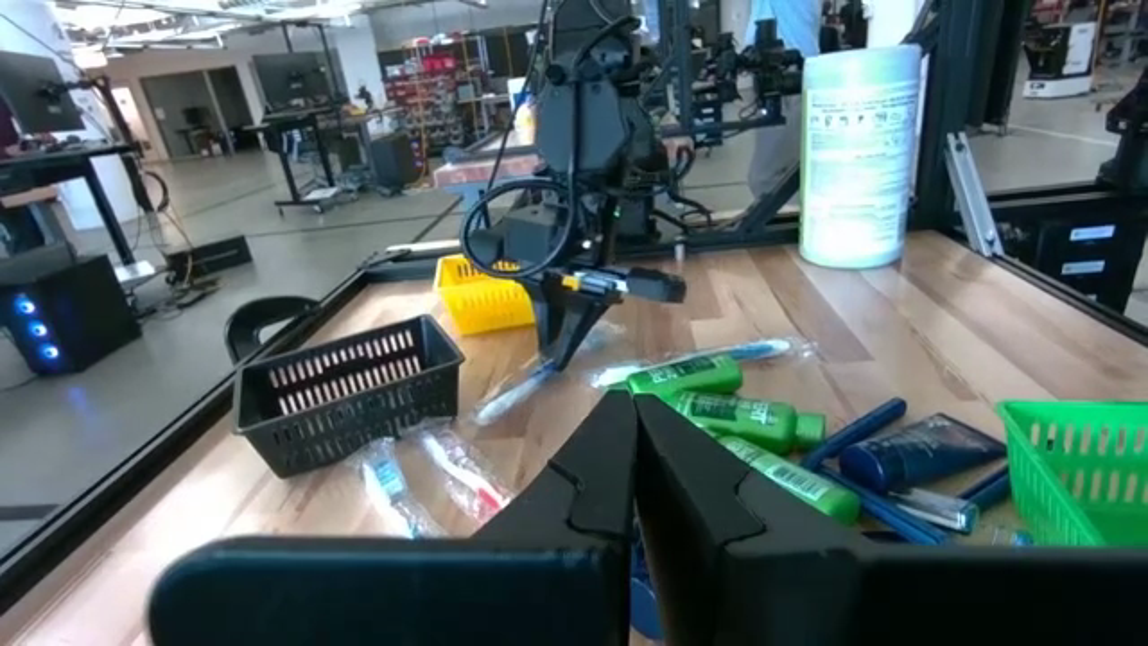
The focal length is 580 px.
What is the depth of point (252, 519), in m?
0.367
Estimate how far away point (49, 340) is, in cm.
294.6
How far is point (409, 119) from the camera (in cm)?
457.1
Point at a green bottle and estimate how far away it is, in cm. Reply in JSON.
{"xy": [704, 374], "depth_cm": 41.4}
